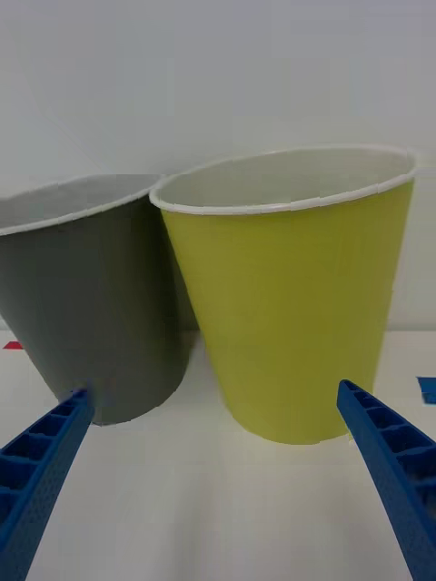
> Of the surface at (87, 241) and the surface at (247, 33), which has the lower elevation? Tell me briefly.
Of the surface at (87, 241) and the surface at (247, 33), the surface at (87, 241) is lower.
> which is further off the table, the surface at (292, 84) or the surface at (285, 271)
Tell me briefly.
Of the surface at (292, 84) and the surface at (285, 271), the surface at (292, 84) is higher.
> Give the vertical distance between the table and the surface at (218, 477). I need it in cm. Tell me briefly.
The surface at (218, 477) is 0.0 centimetres above the table.
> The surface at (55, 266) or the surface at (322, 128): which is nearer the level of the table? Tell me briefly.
Of the surface at (55, 266) and the surface at (322, 128), the surface at (55, 266) is lower.
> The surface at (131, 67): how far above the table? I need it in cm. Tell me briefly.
The surface at (131, 67) is 32.9 centimetres above the table.
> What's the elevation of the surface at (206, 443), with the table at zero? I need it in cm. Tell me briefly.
The surface at (206, 443) is 0.0 centimetres above the table.
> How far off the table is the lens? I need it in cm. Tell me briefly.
The lens's height over the table is 28.2 centimetres.
